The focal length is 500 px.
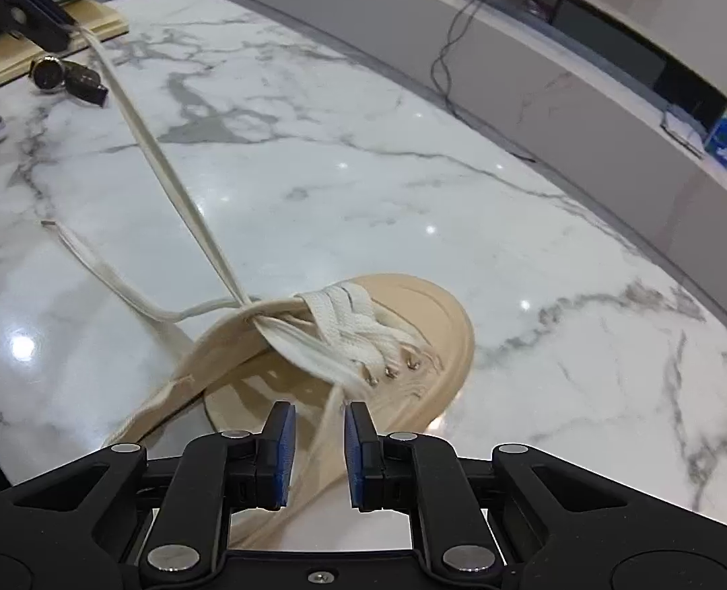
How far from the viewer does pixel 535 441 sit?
32.7cm

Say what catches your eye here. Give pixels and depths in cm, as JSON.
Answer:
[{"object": "beige shoe", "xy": [434, 338], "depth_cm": 27.8}, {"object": "white marble table", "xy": [394, 163], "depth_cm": 49.1}, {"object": "wristwatch", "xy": [57, 76], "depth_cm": 42.4}, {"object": "book", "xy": [100, 21], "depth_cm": 52.1}, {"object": "long low shelf", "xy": [526, 34], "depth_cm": 138.1}]

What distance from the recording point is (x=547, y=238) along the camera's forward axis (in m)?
0.49

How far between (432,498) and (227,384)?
0.604 ft

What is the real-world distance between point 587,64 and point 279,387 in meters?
1.59

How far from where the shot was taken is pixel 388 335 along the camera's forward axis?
0.24 metres

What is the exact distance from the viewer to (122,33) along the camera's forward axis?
55.0 cm

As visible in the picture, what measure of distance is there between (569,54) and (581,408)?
4.747 feet

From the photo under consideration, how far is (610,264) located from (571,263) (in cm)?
6.3

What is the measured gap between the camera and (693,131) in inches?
51.27

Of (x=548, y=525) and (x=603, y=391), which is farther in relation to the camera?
(x=603, y=391)

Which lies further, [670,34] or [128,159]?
[670,34]

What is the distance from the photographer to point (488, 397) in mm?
341

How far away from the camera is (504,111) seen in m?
1.47

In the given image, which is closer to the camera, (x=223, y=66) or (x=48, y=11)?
(x=48, y=11)

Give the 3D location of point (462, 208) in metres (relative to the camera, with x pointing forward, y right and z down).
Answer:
(0.474, 0.096, -0.083)

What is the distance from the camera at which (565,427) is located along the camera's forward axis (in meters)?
0.34

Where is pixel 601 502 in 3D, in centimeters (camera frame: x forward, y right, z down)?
(7.1, 4.0, 3.4)
